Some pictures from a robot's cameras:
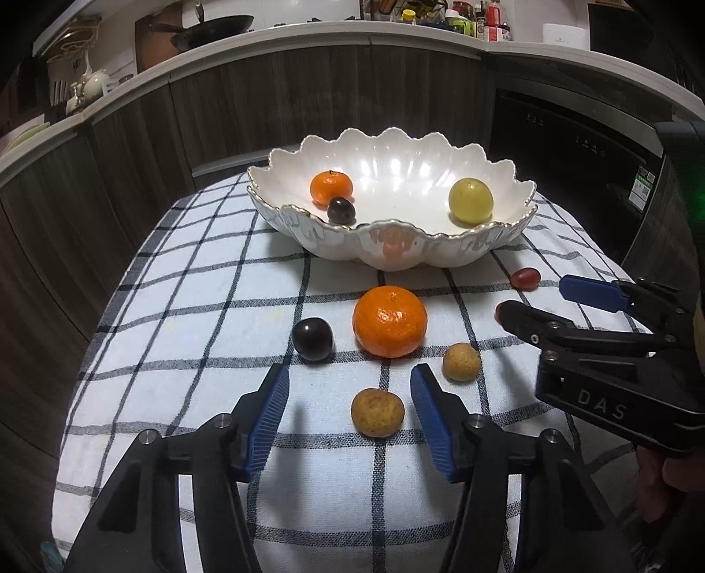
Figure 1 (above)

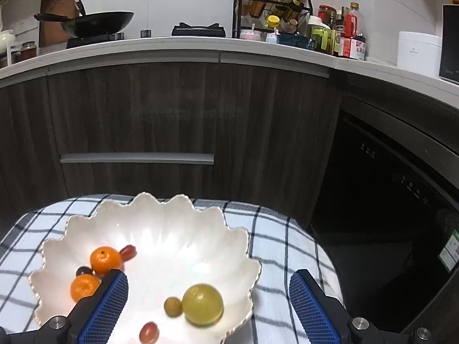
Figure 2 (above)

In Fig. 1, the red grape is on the right.
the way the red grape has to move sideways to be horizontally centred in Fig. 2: right.
